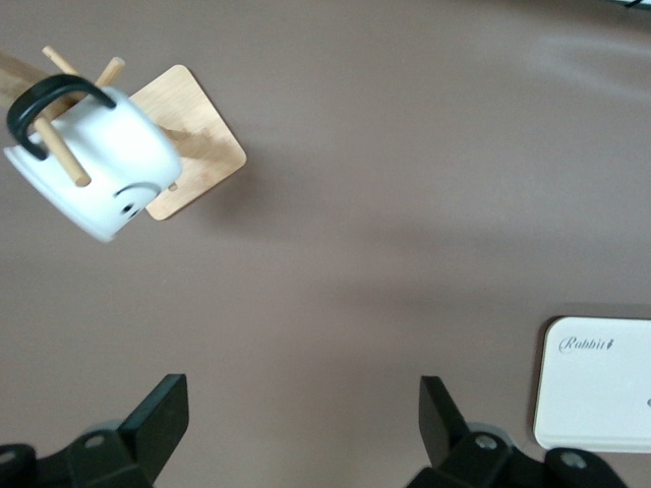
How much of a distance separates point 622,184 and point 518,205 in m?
0.164

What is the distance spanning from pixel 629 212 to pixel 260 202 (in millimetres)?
561

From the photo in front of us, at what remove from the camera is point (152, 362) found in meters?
0.598

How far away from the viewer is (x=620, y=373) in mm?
628

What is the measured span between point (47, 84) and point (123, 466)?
0.835ft

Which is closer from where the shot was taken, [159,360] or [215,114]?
[215,114]

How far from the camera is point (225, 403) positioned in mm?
610

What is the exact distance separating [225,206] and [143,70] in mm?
219

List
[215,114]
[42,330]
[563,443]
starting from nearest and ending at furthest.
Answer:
[215,114]
[42,330]
[563,443]

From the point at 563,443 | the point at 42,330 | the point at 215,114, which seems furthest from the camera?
the point at 563,443

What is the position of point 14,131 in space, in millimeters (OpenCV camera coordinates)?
(-198, -74, 246)

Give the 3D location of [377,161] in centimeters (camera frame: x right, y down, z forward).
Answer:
(7.2, -12.7, 57.6)

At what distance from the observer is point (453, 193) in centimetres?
58.6

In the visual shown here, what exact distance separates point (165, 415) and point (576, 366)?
2.230 feet

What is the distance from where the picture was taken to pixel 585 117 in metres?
0.580

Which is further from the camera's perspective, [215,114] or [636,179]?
[636,179]

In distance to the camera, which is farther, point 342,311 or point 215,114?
point 342,311

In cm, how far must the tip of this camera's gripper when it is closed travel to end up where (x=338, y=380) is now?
47.2

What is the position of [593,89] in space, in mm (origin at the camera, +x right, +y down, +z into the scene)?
(390, -234, 576)

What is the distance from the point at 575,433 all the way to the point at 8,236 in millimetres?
925

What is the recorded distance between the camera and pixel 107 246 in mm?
574

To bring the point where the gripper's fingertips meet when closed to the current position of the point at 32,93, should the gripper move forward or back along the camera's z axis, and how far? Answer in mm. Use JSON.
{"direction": "forward", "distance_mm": 80}

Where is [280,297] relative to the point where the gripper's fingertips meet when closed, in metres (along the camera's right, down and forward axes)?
(-0.063, 0.012, 0.429)

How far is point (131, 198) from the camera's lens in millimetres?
300

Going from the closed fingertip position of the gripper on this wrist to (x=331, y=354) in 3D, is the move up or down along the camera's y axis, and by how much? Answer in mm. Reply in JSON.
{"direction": "down", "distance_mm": 101}

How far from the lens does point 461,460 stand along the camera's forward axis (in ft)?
0.330

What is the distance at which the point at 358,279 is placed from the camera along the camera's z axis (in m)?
0.595
